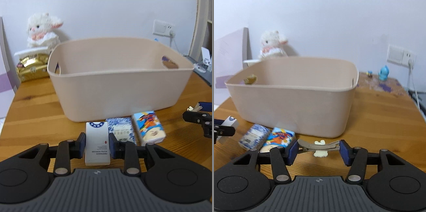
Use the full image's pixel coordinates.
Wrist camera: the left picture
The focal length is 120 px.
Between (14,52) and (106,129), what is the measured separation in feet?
2.063

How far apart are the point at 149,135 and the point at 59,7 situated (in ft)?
1.944

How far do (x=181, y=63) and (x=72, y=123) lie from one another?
0.958 feet

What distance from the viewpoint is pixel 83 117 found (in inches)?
8.87

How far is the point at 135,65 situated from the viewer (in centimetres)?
37.9

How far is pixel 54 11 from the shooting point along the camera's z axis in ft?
1.275

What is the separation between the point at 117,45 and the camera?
324 millimetres

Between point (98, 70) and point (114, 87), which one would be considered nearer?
point (114, 87)

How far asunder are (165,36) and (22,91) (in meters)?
0.800

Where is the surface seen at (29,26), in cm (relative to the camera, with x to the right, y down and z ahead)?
(-28.7, -31.2, 32.6)

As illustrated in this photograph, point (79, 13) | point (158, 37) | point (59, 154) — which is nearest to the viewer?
point (59, 154)

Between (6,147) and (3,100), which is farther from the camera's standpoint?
(3,100)

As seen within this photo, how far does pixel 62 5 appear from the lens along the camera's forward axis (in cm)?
37.9

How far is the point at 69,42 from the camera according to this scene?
0.929ft

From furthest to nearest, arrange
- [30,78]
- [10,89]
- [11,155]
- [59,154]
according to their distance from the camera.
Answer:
[10,89], [30,78], [11,155], [59,154]

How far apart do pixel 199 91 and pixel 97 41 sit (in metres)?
0.387

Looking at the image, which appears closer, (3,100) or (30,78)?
(30,78)

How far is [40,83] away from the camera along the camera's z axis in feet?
1.145

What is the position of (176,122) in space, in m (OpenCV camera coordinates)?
(0.166, 0.038, 0.250)

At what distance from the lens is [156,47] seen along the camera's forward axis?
1.052 ft

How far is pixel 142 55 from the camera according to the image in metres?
0.358

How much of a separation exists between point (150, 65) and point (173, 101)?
6.63 inches

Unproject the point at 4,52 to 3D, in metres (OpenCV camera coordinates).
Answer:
(-0.473, -0.259, 0.386)
